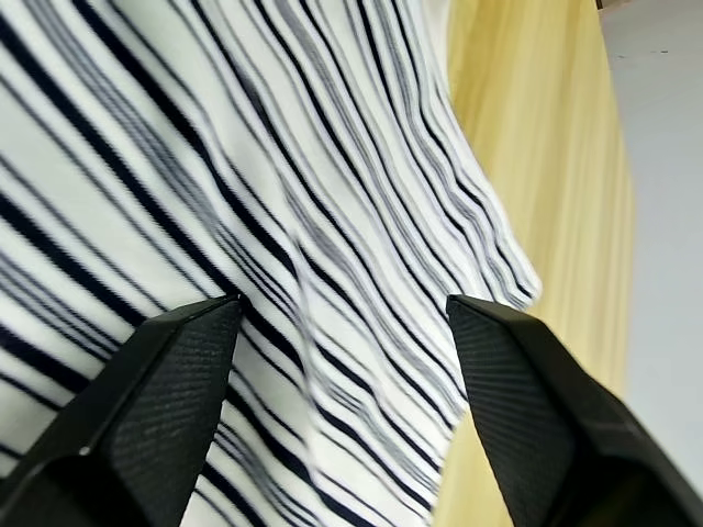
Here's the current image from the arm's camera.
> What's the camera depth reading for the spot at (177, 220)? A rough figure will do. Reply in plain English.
0.09 meters from the camera.
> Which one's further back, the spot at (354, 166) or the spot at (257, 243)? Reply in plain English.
The spot at (354, 166), by depth.
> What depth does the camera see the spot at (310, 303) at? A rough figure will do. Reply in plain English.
The depth is 0.12 meters.
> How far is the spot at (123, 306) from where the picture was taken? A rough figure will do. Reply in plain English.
Looks like 0.08 meters.
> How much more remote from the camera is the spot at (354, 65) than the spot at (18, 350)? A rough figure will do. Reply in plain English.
It's 0.06 meters farther away.
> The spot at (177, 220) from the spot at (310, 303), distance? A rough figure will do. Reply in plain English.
Just about 0.05 meters.
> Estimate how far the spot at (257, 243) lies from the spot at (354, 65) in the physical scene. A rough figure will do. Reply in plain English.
0.08 meters or so.
